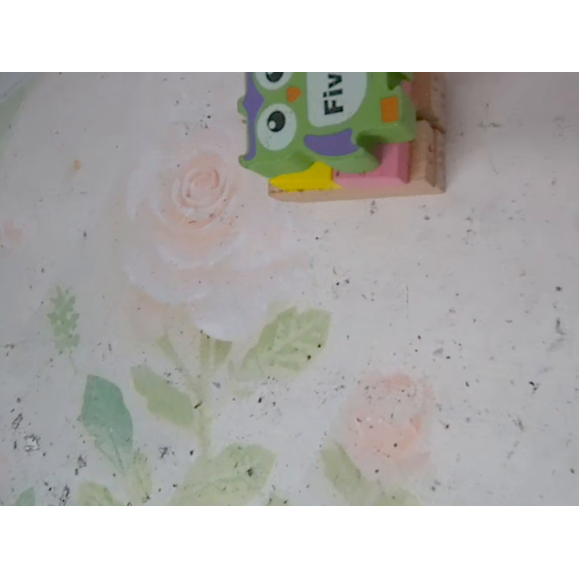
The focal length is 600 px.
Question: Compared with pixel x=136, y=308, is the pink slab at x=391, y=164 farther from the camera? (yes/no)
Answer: no

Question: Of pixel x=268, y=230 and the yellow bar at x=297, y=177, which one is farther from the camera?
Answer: pixel x=268, y=230

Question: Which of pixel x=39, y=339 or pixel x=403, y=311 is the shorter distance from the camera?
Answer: pixel x=403, y=311

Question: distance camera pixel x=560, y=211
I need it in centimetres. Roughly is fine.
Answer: 24 cm

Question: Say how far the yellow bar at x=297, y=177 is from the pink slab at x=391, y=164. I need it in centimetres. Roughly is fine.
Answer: 4 cm

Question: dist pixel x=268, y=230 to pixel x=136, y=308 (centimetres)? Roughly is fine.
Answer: 9 cm

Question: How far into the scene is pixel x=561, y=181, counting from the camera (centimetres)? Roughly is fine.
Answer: 24 cm

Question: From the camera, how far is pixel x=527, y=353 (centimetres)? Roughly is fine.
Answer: 25 cm

